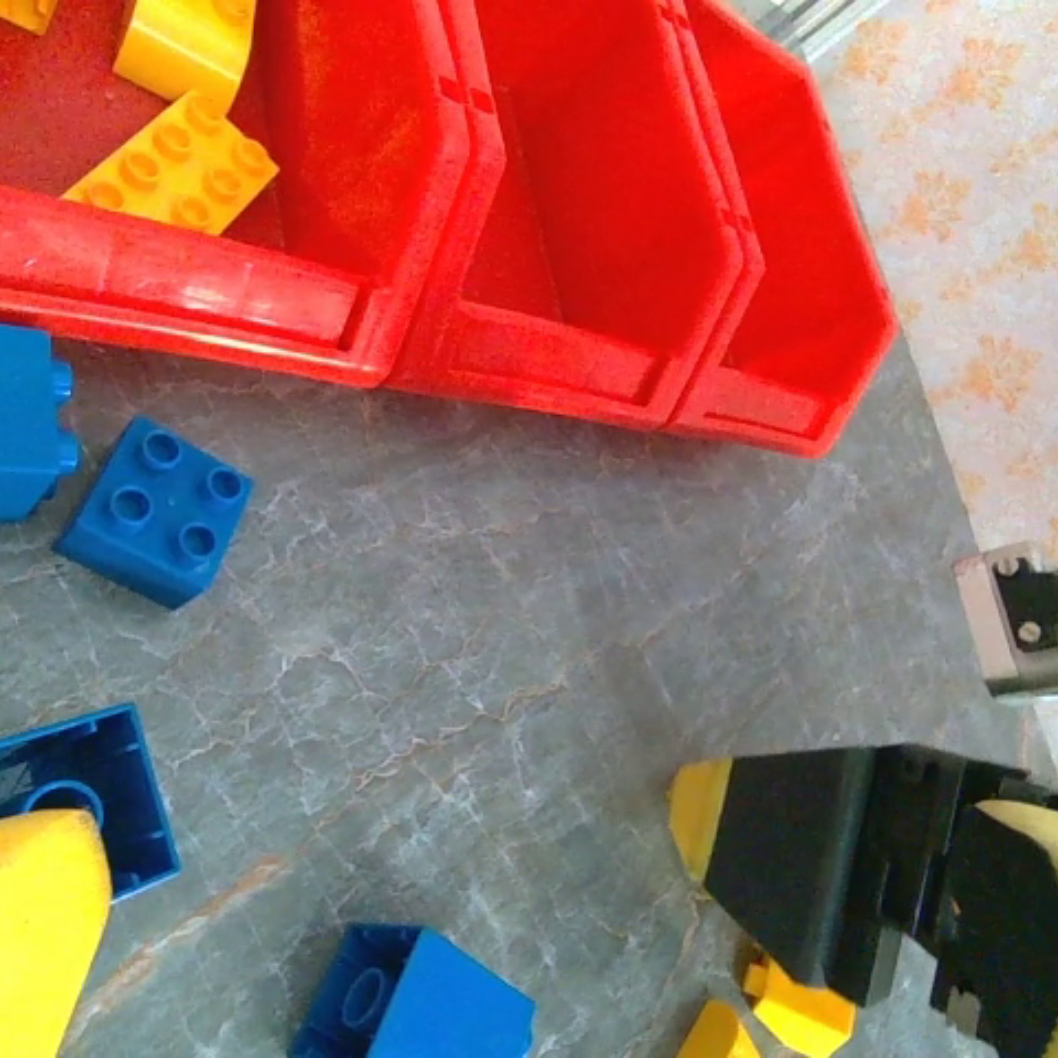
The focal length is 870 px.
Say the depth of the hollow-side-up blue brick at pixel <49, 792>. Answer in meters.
0.15 meters
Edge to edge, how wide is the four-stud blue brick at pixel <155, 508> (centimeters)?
3 centimeters
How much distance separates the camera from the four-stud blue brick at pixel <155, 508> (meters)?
0.19 meters
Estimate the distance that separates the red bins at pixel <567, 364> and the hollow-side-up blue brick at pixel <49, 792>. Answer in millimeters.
191 millimeters
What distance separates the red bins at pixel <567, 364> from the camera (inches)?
11 inches
